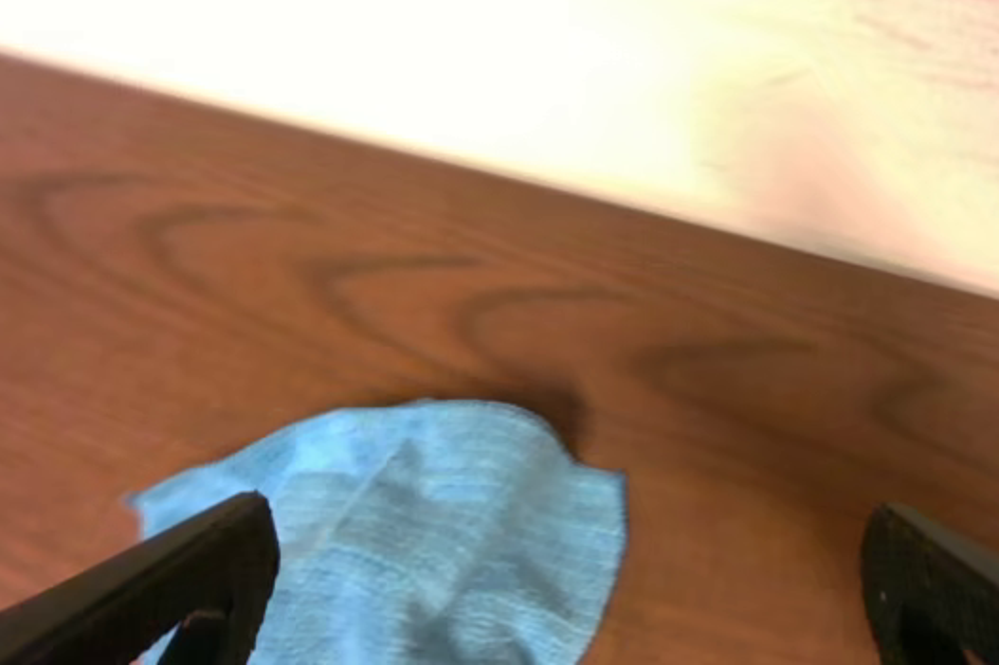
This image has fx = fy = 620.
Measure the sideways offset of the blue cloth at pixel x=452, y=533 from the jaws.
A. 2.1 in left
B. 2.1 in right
A
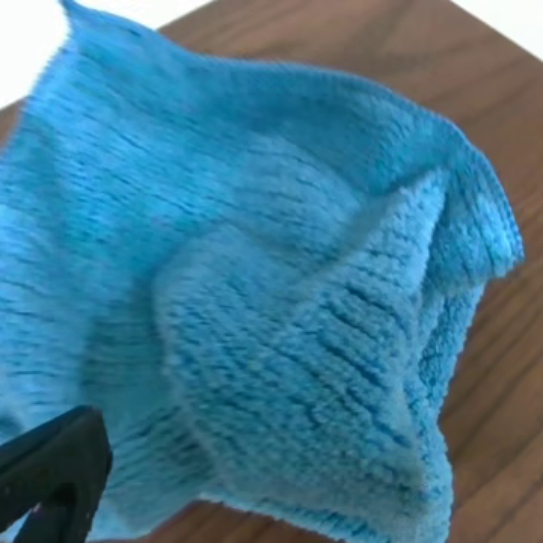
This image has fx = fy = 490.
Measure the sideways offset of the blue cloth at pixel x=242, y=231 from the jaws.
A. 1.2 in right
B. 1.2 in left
B
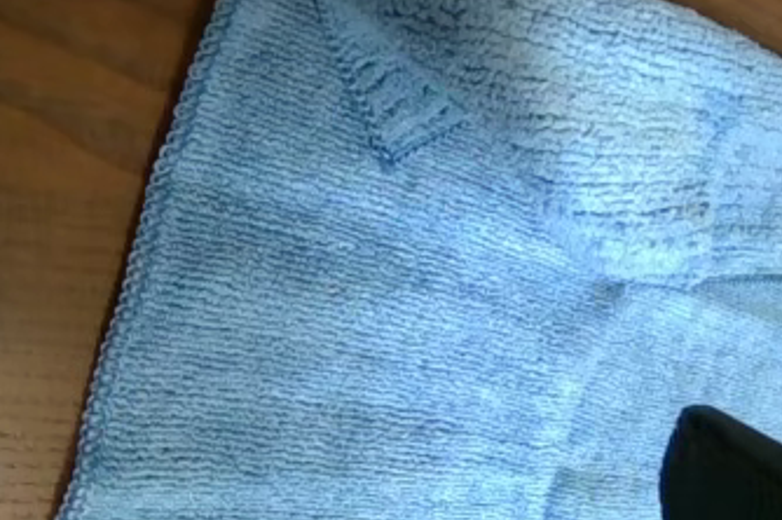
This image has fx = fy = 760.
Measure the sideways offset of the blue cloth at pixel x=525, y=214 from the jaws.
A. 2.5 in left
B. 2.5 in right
B
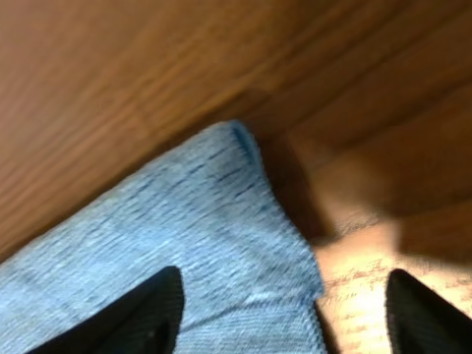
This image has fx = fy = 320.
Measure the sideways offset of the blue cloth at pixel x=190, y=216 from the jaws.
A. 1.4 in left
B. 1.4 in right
A
